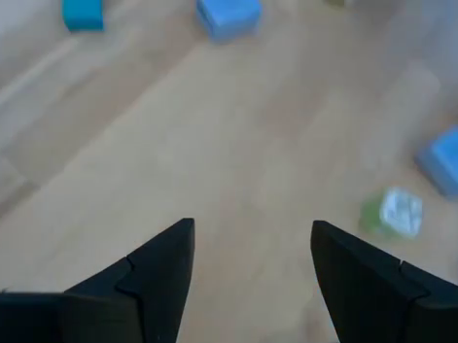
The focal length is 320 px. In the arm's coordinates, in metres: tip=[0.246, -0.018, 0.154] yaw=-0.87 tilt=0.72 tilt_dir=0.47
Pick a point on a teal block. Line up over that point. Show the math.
Teal block: at (85, 19)
Spot straight below the gripper: (196, 268)
Offset right in the picture ≈ -0.117 m
Offset up in the picture ≈ 0.228 m
Picture right, in the arm's axes = (cos(yaw), sin(yaw)) = (cos(-0.87), sin(-0.87)) = (0.645, -0.764)
Picture up, in the arm's axes = (-sin(yaw), cos(yaw)) = (0.764, 0.645)
Move = offset right · picture right + offset up · picture up = -0.117 · (0.645, -0.764) + 0.228 · (0.764, 0.645) = (0.099, 0.236) m
New position = tip + move = (0.246, -0.018) + (0.099, 0.236) = (0.345, 0.218) m
Distance to move = √(0.099² + 0.236²) = 0.256 m
Lined up to begin with (within 0.02 m)? 0.256 ≥ 0.02, so no
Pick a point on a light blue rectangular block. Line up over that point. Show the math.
Light blue rectangular block: at (454, 163)
Spot straight below the gripper: (196, 268)
Offset right in the picture ≈ 0.243 m
Offset up in the picture ≈ 0.097 m
Picture right, in the arm's axes = (cos(yaw), sin(yaw)) = (cos(-0.87), sin(-0.87)) = (0.645, -0.764)
Picture up, in the arm's axes = (-sin(yaw), cos(yaw)) = (0.764, 0.645)
Move = offset right · picture right + offset up · picture up = 0.243 · (0.645, -0.764) + 0.097 · (0.764, 0.645) = (0.231, -0.123) m
New position = tip + move = (0.246, -0.018) + (0.231, -0.123) = (0.477, -0.141) m
Distance to move = √(0.231² + (-0.123)²) = 0.262 m
Lined up to begin with (within 0.02 m)? 0.262 ≥ 0.02, so no
